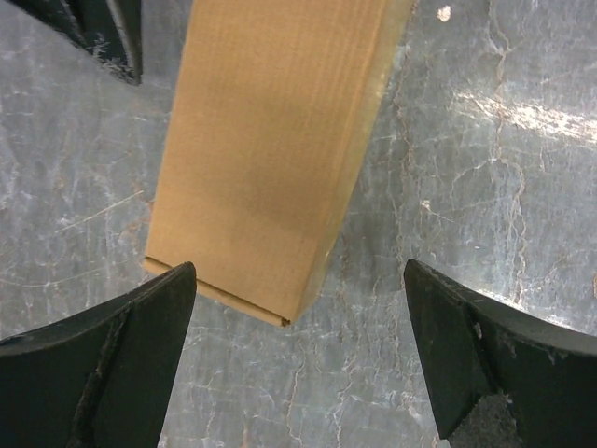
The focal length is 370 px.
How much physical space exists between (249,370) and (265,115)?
172 mm

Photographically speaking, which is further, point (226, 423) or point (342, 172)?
point (226, 423)

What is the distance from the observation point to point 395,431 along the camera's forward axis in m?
0.226

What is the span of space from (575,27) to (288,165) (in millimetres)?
151

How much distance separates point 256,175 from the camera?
175 mm

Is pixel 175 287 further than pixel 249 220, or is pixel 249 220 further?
pixel 249 220

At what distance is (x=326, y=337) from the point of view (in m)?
0.231

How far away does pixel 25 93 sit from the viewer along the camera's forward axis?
274 mm

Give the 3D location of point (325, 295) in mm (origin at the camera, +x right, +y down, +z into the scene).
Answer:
(13, 43, 227)

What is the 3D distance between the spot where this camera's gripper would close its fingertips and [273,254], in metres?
0.032

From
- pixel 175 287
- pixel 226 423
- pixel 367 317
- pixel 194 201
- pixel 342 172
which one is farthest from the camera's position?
pixel 226 423

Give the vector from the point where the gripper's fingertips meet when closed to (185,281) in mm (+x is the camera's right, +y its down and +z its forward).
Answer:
(-43, 2, -12)

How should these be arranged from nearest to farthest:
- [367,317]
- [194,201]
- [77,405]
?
[77,405], [194,201], [367,317]

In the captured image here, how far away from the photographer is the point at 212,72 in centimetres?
17.5

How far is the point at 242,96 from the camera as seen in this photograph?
171 millimetres

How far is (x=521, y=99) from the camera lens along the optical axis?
0.182 m

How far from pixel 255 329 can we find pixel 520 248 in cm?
16.7

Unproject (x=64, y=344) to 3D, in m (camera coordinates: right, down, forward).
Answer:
(-0.047, 0.023, 0.071)

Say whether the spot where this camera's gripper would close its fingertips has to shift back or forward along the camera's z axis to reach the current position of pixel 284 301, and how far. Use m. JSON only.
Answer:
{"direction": "forward", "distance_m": 0.030}

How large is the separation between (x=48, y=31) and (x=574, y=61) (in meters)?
0.331

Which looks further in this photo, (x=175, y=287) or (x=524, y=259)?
(x=524, y=259)

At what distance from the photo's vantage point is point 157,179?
0.824ft

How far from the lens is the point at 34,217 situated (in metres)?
0.290

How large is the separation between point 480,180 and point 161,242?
0.174 m

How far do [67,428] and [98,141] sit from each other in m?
0.238

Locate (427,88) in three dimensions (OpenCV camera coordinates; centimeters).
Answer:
(6.6, -7.3, 19.4)

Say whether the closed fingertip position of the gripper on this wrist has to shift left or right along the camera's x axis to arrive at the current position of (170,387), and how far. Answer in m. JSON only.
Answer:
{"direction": "left", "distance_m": 0.044}
